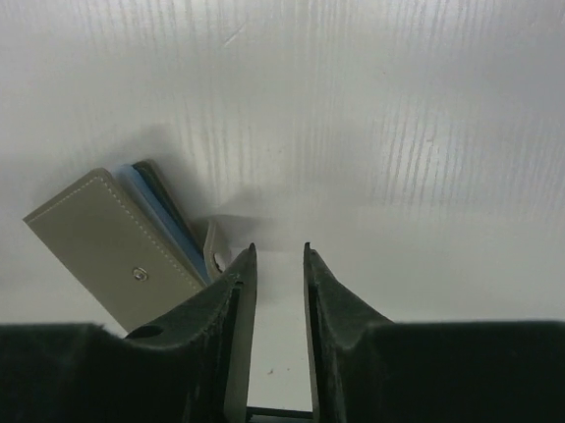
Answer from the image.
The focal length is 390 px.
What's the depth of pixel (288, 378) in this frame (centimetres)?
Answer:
~25.3 cm
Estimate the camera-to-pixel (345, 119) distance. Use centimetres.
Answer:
~17.7 cm
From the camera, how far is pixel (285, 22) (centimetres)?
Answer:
~16.3 cm
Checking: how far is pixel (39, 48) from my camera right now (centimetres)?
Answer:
~17.9 cm
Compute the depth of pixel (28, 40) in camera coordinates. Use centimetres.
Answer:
~17.8 cm
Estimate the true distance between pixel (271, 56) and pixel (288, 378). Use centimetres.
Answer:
~19.7 cm
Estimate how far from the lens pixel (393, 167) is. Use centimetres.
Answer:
~18.4 cm
